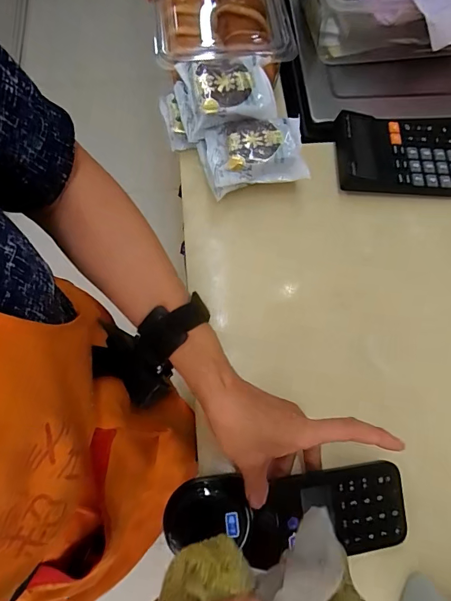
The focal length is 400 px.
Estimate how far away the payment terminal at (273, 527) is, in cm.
36.5
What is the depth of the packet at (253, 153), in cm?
50.2
